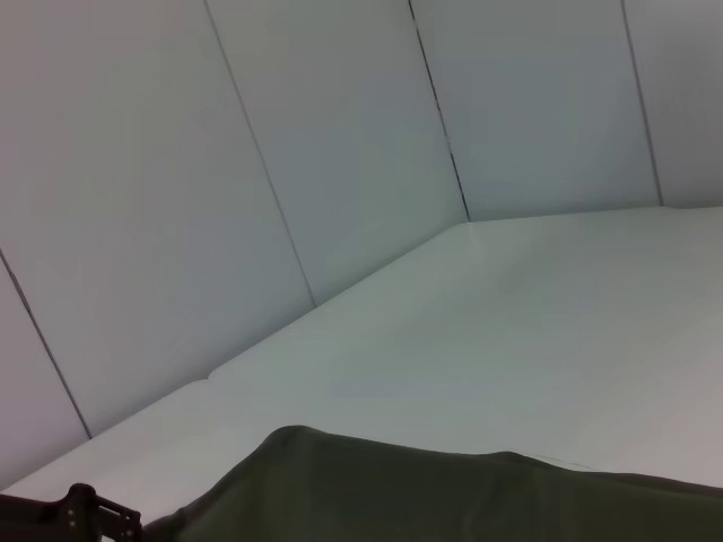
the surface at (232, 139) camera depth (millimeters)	992
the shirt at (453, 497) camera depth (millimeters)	509
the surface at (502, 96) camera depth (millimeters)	1111
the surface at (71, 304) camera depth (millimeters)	873
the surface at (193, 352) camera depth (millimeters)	980
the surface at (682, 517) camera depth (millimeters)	415
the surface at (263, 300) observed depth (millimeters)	1047
